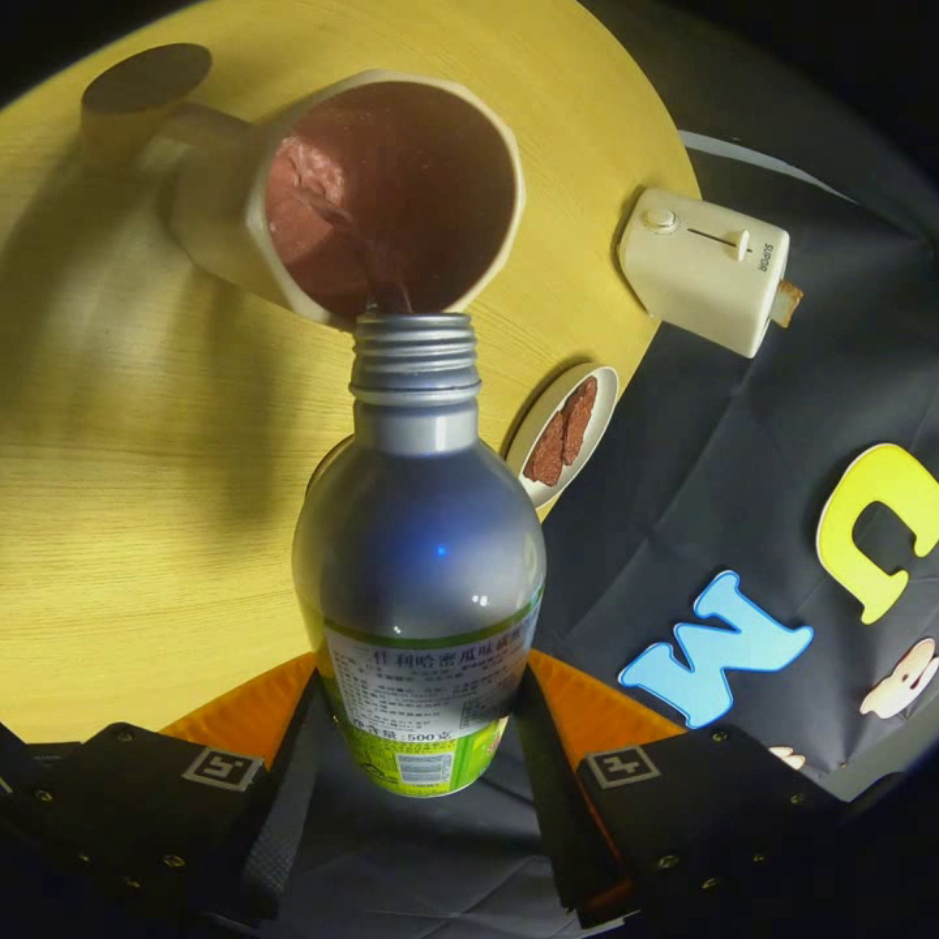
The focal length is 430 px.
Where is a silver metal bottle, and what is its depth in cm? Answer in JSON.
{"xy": [420, 539], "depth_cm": 8.1}
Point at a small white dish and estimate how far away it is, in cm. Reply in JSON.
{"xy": [588, 369], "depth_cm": 40.9}
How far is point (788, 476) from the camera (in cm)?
51.8
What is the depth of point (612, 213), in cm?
30.4
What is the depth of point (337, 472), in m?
0.09
